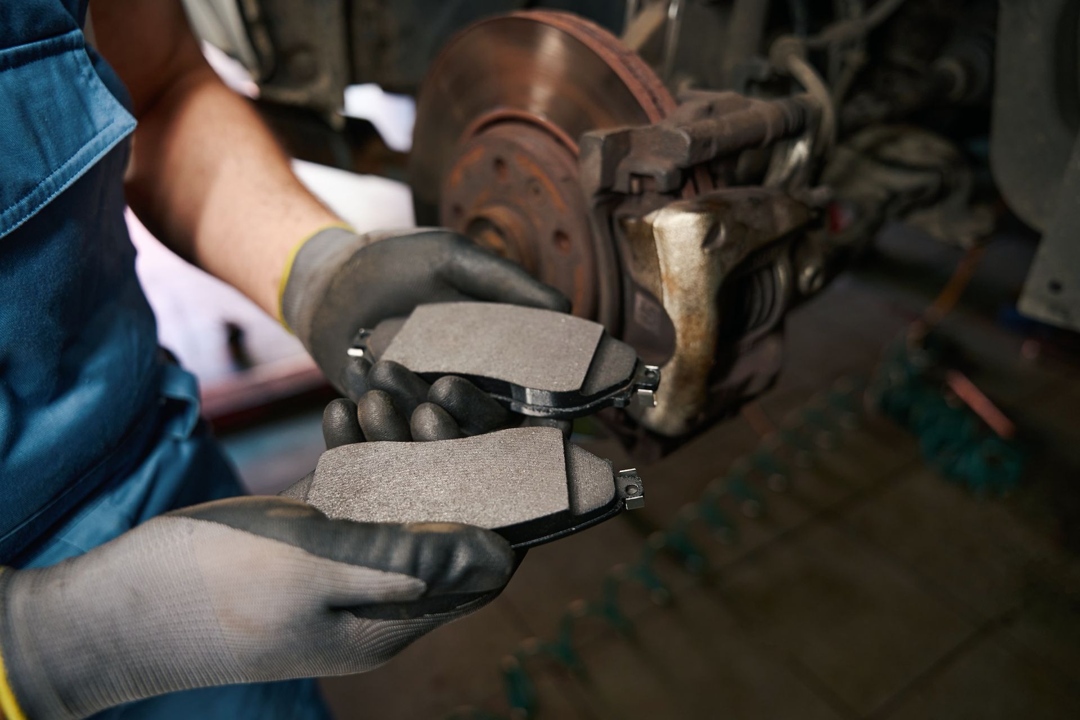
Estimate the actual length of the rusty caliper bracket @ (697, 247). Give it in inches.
8.0 in
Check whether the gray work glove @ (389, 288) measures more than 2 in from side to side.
yes
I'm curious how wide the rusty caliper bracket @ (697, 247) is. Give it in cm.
13.3 cm
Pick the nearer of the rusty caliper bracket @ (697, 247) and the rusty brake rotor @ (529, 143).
the rusty caliper bracket
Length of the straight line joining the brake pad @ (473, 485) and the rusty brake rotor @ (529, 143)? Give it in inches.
11.0 in
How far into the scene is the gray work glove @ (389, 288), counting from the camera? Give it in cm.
52.0 cm
